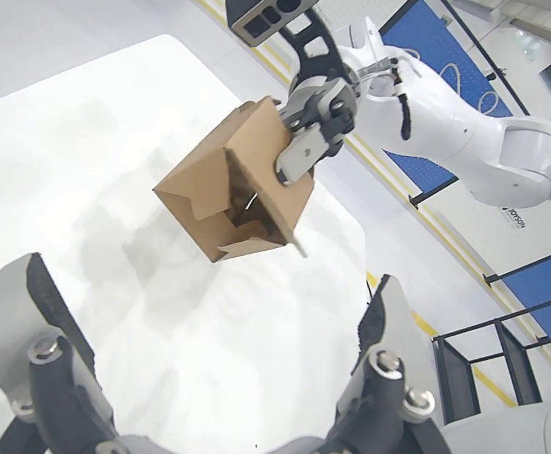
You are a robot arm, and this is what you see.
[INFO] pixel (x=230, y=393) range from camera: 29 centimetres.
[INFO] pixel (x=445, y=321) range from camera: 245 centimetres.
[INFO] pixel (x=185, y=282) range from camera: 32 centimetres.
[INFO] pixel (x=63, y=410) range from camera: 5 centimetres.
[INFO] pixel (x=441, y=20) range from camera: 250 centimetres.
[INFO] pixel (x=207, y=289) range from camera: 34 centimetres.
